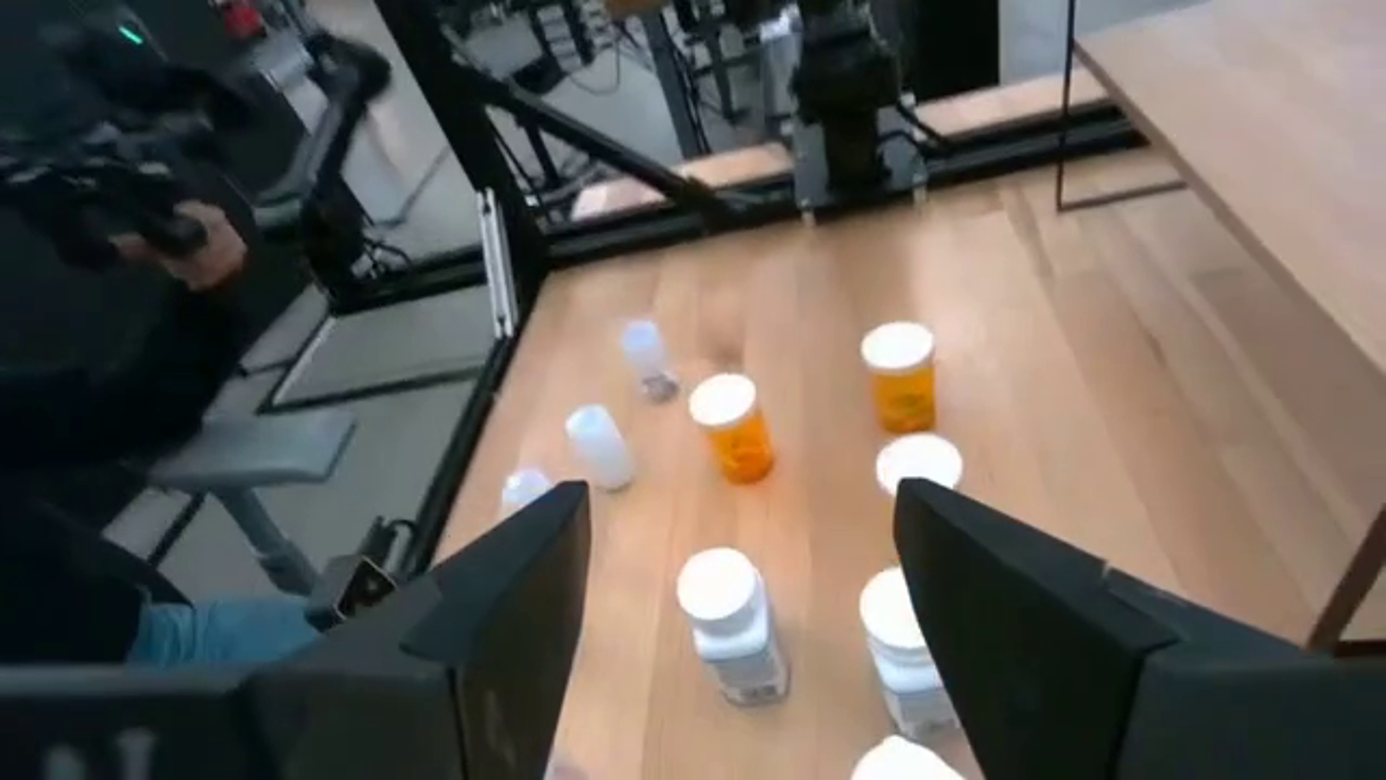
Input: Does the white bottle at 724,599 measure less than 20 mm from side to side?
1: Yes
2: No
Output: 2: No
